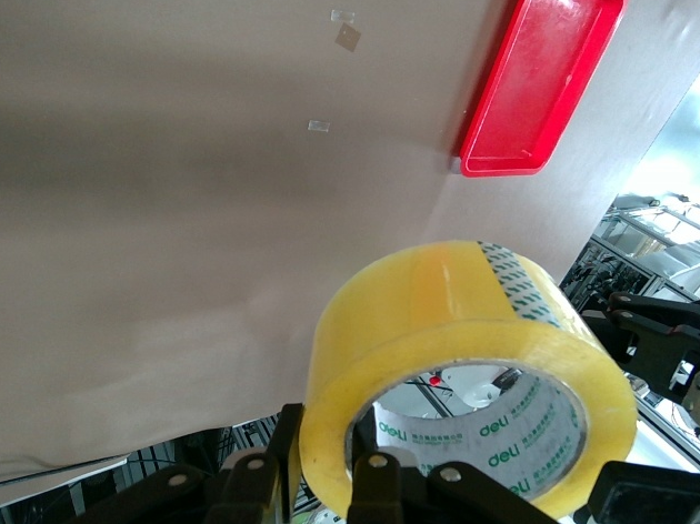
How far apart, point to point, are the surface at (455, 207) and the surface at (99, 247)? (in m) Reply in plain English.
The segment joining the surface at (455, 207) and the surface at (99, 247) has a length of 0.628 m.
What's the extra depth of the surface at (99, 247) beyond the surface at (606, 509)? (in m) Reply in plain English.
Along the optical axis, the surface at (99, 247) lies beyond the surface at (606, 509) by 0.365 m.
Compute the depth of the surface at (342, 167) in camera coordinates. (in m) Reply in plain English.
The estimated depth of the surface at (342, 167) from the camera is 0.646 m.
Estimate how far from the lens the surface at (118, 217) is. (in m) Reply in plain English.
The photo places the surface at (118, 217) at a depth of 0.503 m.
So how far away from us is the surface at (300, 464) in this picture? (in m) Reply in plain English.
From where the picture was taken, the surface at (300, 464) is about 0.149 m away.
How far is the surface at (585, 432) from where the picture was taken? (in m) Reply in plain English.
Looking through the camera, the surface at (585, 432) is about 0.140 m away.
how far away is the surface at (342, 167) from the surface at (300, 464)
(in m) Reply in plain English.
Straight-line distance, the surface at (300, 464) to the surface at (342, 167): 0.541 m.
